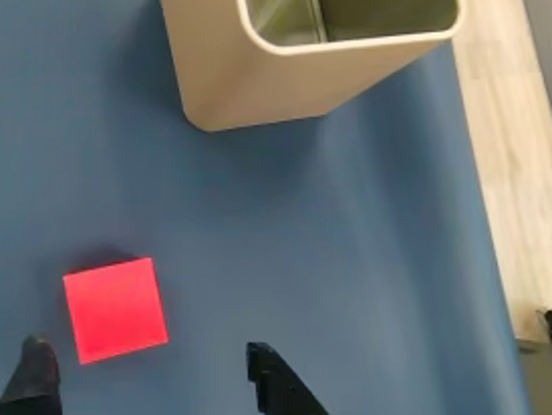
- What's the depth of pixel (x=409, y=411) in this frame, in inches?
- 9.5in
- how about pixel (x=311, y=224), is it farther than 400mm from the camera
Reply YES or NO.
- NO
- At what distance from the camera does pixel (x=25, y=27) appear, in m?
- 0.195m
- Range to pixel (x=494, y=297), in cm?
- 26.2cm
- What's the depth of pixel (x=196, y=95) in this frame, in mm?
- 199mm
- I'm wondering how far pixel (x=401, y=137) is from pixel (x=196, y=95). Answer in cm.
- 10.7cm
